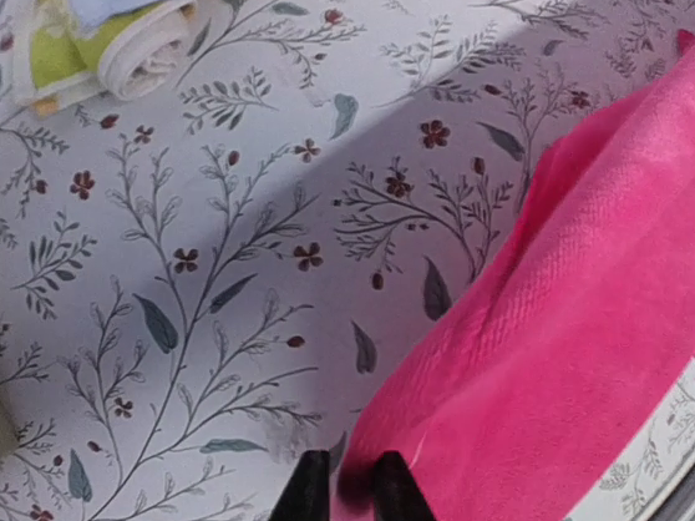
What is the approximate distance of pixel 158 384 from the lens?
198 mm

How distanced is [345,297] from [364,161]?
0.070 metres

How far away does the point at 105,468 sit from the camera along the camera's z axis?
0.626 feet

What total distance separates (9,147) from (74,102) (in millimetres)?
59

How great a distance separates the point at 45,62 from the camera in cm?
19.1

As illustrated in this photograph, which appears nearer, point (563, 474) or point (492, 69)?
point (563, 474)

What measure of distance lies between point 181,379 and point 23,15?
10.44 inches

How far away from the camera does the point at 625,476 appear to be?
0.669 ft

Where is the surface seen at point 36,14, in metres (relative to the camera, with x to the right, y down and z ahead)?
(-0.209, -0.163, 0.198)

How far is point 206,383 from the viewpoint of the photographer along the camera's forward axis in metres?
0.199

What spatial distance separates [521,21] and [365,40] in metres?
0.106

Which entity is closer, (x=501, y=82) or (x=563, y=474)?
(x=563, y=474)

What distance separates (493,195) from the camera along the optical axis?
0.215 metres

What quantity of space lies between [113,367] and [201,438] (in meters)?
0.059

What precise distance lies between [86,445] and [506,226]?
26.1 cm

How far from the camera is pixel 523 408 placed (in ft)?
0.623

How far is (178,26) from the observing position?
0.184 metres

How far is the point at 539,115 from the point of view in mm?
222

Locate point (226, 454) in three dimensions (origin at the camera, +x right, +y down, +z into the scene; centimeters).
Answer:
(-6.2, 9.9, 19.6)

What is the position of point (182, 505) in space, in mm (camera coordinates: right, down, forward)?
(-89, 132, 192)
